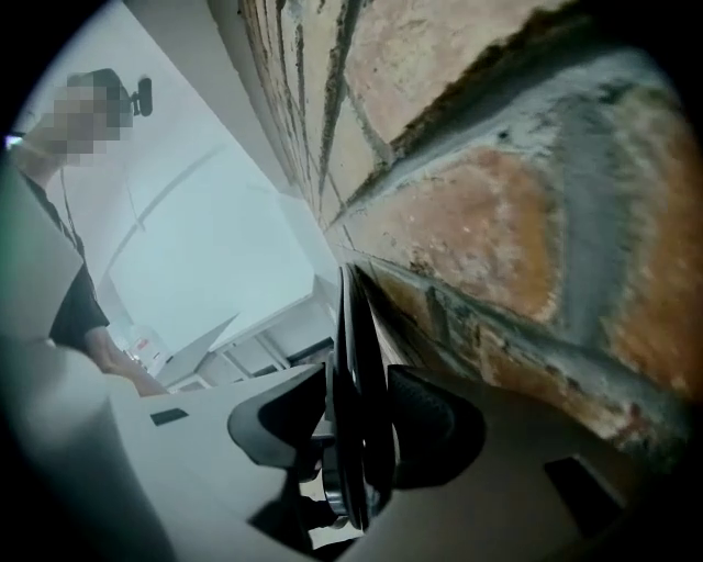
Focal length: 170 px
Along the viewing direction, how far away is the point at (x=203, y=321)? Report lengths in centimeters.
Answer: 122.2 cm.
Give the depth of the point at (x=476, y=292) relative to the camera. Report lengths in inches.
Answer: 2.0 in.
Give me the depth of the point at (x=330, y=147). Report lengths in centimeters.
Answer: 11.6 cm.
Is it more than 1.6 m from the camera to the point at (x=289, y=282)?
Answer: No.
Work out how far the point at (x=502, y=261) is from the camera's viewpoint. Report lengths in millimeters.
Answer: 35 mm.
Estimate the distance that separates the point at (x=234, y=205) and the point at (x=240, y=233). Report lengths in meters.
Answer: 0.225 m.
